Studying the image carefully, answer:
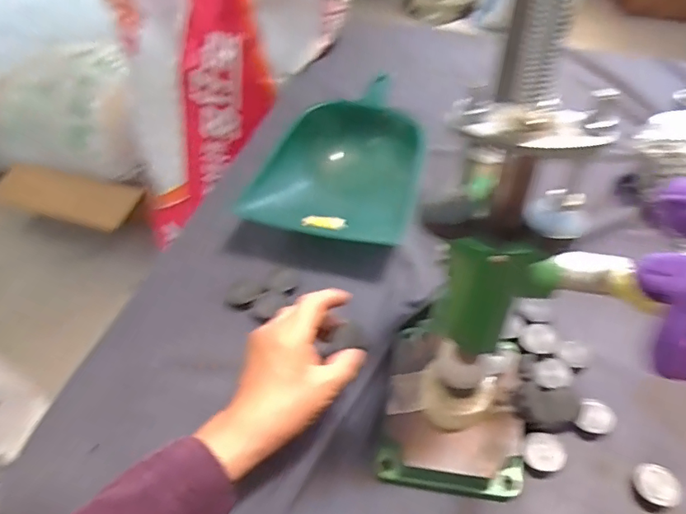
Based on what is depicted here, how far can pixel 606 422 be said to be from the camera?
403mm

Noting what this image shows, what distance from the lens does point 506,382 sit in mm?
414

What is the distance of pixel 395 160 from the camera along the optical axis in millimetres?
639

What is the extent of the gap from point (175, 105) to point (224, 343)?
583 millimetres

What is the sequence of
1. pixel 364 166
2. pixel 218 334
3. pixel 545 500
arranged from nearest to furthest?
pixel 545 500 → pixel 218 334 → pixel 364 166

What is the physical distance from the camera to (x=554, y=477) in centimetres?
37.9

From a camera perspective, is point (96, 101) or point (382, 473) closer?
point (382, 473)

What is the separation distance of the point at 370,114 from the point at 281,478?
0.448 meters

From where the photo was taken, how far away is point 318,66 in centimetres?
88.0

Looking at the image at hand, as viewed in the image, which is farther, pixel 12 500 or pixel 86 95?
pixel 86 95

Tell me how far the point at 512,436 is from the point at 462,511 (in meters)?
0.070

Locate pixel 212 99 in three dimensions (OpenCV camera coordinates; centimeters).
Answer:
(-21.5, -26.5, 87.4)

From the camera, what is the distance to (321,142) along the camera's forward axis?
25.19 inches

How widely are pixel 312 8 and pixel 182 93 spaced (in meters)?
0.268

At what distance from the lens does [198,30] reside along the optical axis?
83.4 centimetres

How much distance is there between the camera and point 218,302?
512mm

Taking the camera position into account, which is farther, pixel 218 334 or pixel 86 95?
pixel 86 95

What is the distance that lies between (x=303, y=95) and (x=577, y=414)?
66.5 cm

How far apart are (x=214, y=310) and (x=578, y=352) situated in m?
0.357

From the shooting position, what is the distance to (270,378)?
375mm

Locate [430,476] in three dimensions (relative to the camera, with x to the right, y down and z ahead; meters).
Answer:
(0.070, 0.174, 0.385)

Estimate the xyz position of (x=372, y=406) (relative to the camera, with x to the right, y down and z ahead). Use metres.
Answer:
(0.027, 0.131, 0.432)

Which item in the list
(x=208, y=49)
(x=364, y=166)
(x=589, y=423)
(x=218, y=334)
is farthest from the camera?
(x=208, y=49)
